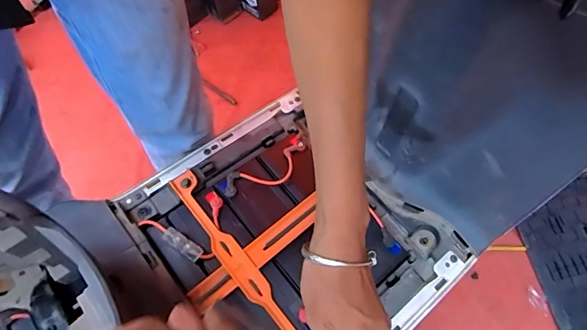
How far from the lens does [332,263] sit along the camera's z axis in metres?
0.29

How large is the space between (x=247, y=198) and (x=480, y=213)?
34.3 centimetres

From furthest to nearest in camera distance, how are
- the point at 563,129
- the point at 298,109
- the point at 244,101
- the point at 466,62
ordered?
the point at 244,101
the point at 298,109
the point at 563,129
the point at 466,62

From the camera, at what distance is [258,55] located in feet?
4.00

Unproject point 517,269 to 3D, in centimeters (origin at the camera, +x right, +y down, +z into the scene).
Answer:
(49.5, 23.0, 85.3)

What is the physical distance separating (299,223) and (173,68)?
10.63 inches

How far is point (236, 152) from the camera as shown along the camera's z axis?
665 mm

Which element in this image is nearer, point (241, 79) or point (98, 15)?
point (98, 15)

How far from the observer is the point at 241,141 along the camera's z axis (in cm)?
67.8

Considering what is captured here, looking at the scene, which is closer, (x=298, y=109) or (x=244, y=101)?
(x=298, y=109)

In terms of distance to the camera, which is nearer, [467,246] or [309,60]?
[309,60]

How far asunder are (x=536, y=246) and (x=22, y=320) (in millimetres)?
940

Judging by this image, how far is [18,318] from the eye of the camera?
1.780 feet

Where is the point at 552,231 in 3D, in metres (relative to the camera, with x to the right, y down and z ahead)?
(0.600, 0.155, 0.883)

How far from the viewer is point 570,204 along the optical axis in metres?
0.90

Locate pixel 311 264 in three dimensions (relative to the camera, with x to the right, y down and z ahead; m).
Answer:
(0.014, 0.072, 0.297)

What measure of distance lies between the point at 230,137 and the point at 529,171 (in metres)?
0.45

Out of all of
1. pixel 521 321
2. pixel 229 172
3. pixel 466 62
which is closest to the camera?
pixel 466 62

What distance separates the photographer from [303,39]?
28.5 centimetres

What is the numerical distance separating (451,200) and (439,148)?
0.296 ft

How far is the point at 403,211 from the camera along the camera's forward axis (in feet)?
1.95

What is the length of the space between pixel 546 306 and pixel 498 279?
0.11 m

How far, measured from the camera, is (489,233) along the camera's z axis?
1.830 feet
